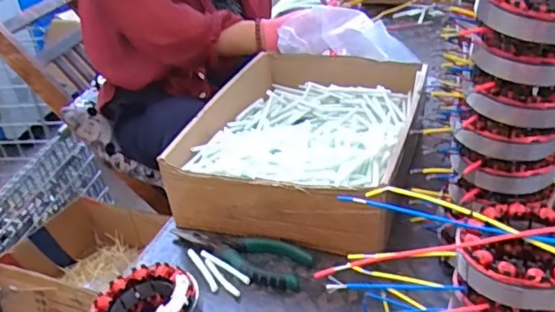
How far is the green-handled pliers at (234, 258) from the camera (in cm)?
56.9
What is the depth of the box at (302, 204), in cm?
68.8
